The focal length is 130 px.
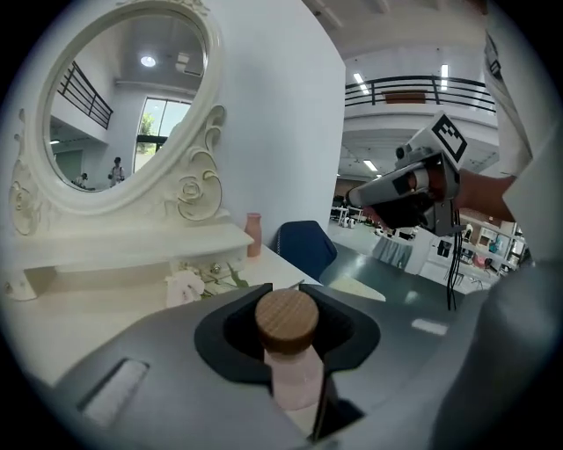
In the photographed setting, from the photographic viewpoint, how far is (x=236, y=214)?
0.42 m

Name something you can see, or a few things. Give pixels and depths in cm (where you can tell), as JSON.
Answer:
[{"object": "ornate mirror", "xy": [114, 106]}, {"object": "small bottle", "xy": [288, 323], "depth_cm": 6.0}]

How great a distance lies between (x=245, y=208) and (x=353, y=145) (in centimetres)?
414.3

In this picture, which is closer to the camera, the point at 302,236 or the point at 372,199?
the point at 372,199

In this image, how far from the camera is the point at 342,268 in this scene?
187.1 centimetres

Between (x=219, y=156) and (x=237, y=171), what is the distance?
7.2cm

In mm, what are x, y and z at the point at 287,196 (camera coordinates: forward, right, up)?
(559, 16, 115)

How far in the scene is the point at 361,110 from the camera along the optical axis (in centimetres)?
189.4

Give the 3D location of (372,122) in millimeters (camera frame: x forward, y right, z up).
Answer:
(1862, 1677, 1900)

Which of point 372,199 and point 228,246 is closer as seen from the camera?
point 372,199

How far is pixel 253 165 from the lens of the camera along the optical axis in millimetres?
420

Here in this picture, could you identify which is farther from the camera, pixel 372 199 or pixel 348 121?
pixel 348 121

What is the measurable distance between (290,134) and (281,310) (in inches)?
22.90

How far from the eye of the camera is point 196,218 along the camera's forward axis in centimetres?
30.9

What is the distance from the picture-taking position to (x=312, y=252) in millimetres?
644

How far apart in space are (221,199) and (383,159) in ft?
16.13

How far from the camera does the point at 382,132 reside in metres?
1.90

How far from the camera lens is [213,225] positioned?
13.77 inches
